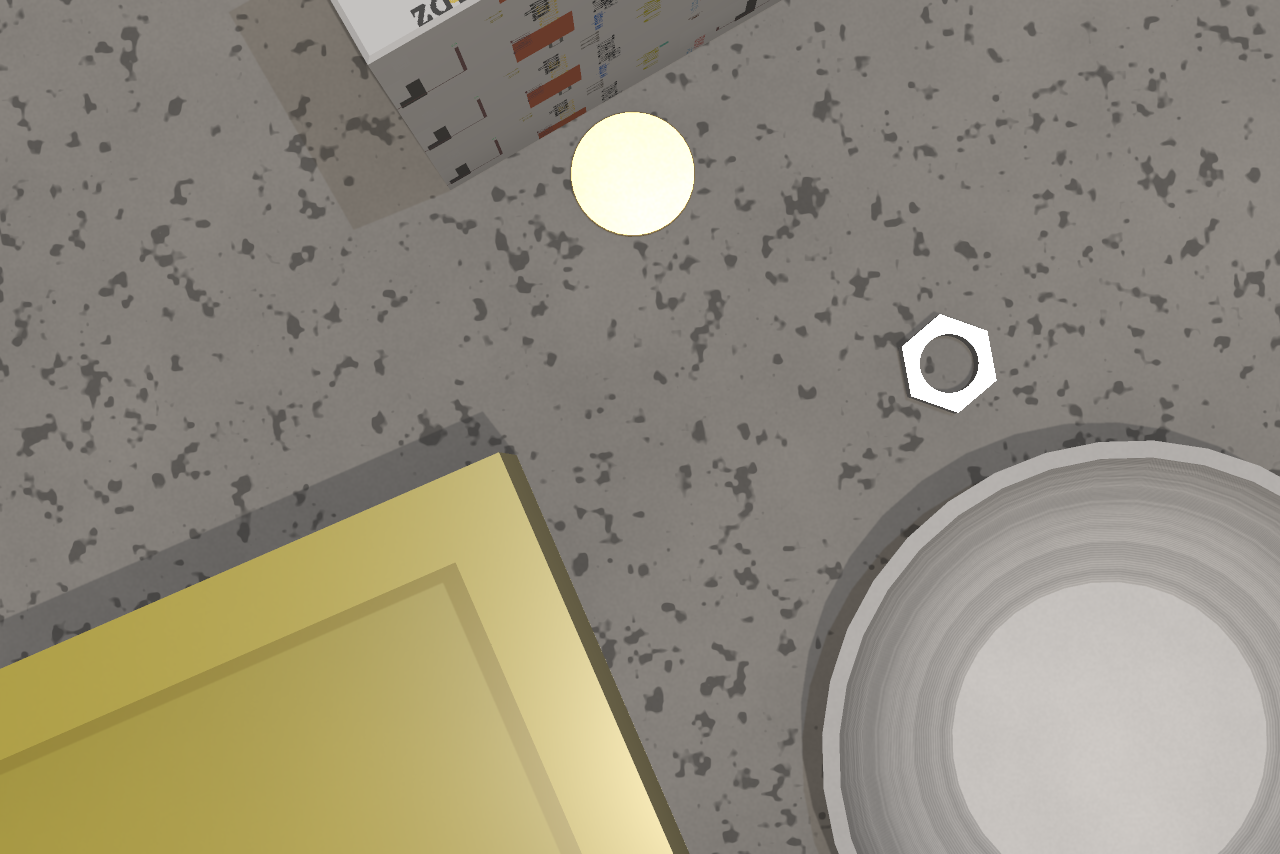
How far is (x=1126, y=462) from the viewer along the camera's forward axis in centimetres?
56.1

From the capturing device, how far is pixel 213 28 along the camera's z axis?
59.4 centimetres

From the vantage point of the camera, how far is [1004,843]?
1.927 ft

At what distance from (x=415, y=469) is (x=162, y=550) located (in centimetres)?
5.0

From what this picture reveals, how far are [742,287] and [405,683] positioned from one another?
9.7 centimetres

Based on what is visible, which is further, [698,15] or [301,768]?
[301,768]

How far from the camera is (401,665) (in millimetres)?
589

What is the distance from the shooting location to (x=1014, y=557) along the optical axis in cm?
58.1

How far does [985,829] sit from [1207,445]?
0.272ft

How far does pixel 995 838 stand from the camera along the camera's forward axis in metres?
0.587

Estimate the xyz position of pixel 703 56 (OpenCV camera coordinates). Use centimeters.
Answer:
(1.2, -6.9, 59.4)

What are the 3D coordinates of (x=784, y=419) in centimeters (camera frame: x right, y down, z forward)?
(2.7, -0.1, 59.3)

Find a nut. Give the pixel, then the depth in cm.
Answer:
(977, 350), 58.4 cm

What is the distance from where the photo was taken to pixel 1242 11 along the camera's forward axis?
1.948 ft

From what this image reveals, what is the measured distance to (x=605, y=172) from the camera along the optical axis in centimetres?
59.1

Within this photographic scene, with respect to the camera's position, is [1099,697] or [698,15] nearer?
[698,15]
